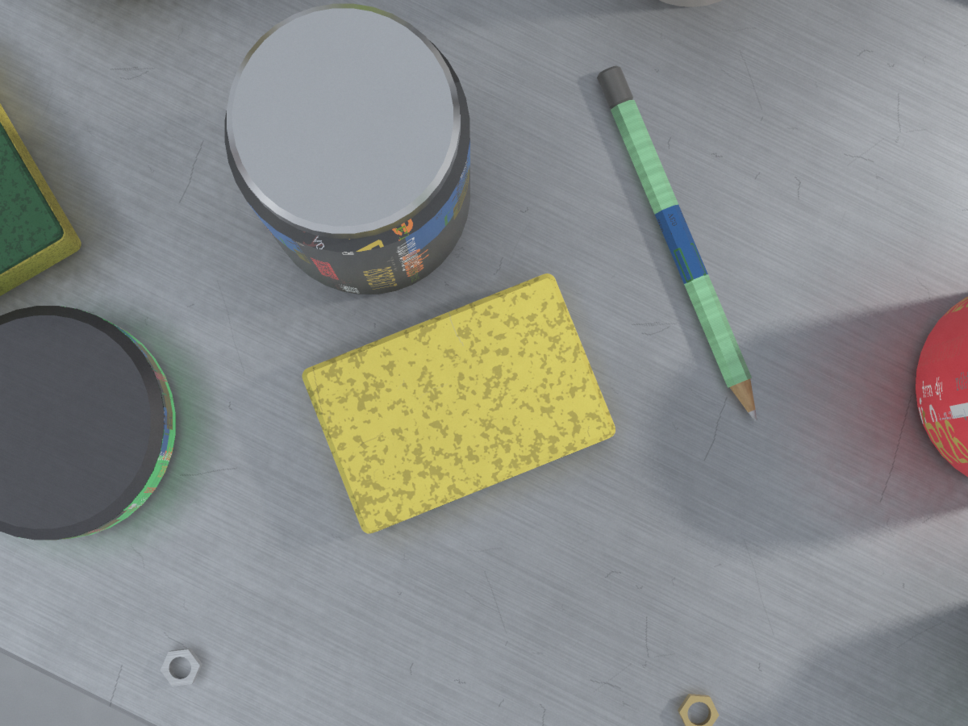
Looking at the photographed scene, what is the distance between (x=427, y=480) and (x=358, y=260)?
104 millimetres

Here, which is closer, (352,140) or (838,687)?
(352,140)

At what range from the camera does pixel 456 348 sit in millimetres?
656

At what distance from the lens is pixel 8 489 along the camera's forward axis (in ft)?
2.121

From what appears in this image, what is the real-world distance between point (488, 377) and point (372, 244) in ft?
0.354

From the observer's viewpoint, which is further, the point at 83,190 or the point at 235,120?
the point at 83,190

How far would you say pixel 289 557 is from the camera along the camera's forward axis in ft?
2.232

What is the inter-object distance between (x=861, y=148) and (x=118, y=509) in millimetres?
311

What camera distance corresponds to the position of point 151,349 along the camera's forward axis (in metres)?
0.686

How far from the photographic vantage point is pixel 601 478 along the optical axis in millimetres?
683

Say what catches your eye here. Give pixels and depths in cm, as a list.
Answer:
- pencil (678,235): 68.1 cm
- sponge (458,403): 65.5 cm

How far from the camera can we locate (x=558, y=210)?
0.691 meters

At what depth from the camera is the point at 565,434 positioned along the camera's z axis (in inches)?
25.75

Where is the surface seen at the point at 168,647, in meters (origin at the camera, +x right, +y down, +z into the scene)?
(-0.119, 0.107, 0.677)

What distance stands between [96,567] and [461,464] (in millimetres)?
146

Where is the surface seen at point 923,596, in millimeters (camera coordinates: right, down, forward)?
(166, 88, 681)

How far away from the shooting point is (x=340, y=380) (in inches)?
25.78

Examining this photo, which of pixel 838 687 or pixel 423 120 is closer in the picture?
pixel 423 120
